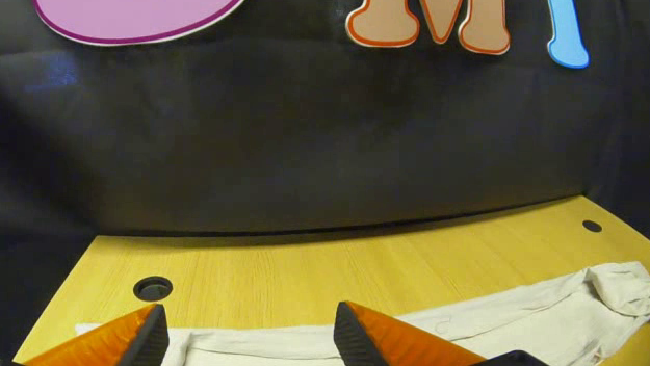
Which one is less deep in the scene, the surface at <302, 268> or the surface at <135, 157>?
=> the surface at <135, 157>
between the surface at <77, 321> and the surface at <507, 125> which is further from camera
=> the surface at <507, 125>
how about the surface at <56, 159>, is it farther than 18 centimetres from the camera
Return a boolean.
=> true
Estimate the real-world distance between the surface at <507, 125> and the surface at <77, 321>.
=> 71.5 centimetres
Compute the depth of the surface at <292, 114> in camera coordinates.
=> 39.3 centimetres
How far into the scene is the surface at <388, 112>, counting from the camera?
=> 43.1 centimetres
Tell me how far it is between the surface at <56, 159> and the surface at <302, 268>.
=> 38.1 centimetres
